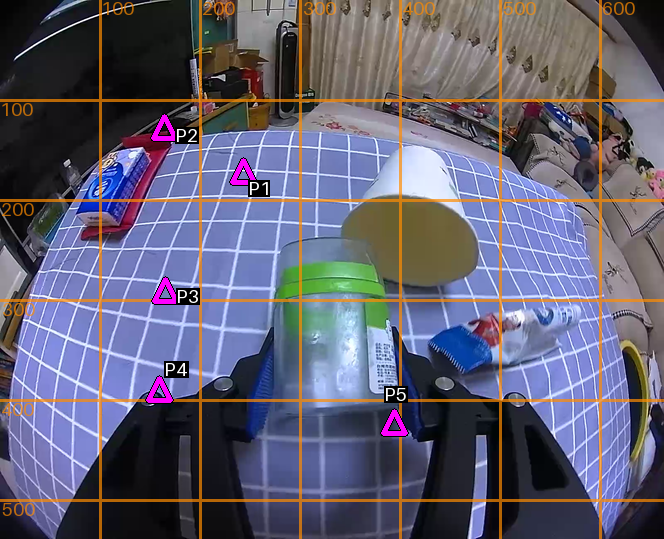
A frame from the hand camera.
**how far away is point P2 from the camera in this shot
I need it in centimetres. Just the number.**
103

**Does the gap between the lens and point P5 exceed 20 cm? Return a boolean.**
False

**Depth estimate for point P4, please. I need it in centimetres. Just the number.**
10

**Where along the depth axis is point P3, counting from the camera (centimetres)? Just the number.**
13

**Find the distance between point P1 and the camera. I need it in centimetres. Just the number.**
19

